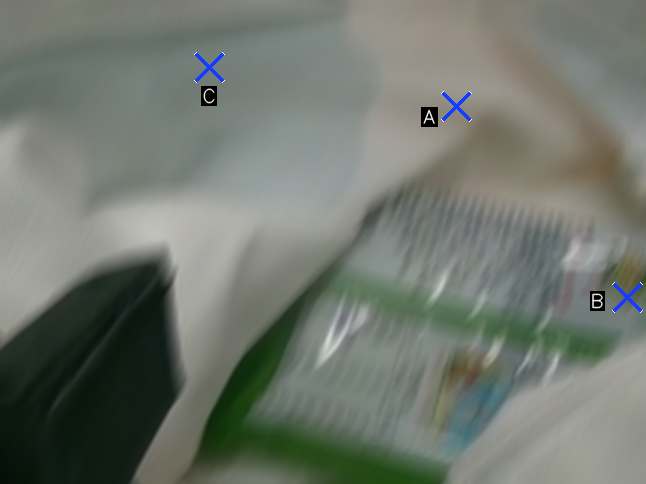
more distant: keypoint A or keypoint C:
keypoint A
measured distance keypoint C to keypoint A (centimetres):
8.3
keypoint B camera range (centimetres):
18.7
